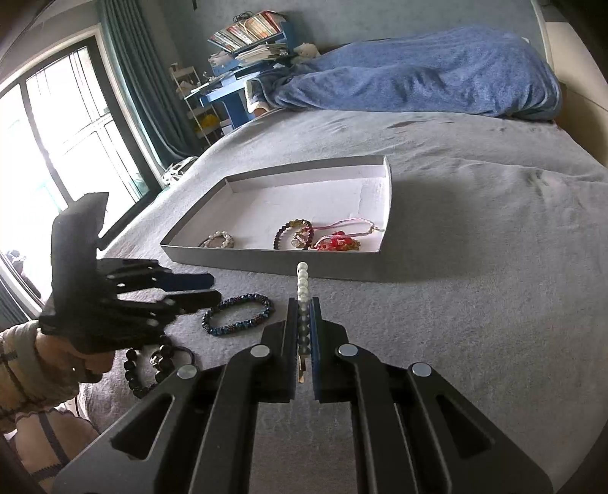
> Which lies at a shorter distance from the camera: the shallow grey tray at (266, 262) or pixel (426, 318)?
pixel (426, 318)
> Which lies at a shorter distance from the camera: pixel (124, 265) or the blue blanket at (418, 76)?
pixel (124, 265)
> Which lies at a shorter distance from the camera: pixel (170, 290) or the pearl hair clip at (303, 281)?
the pearl hair clip at (303, 281)
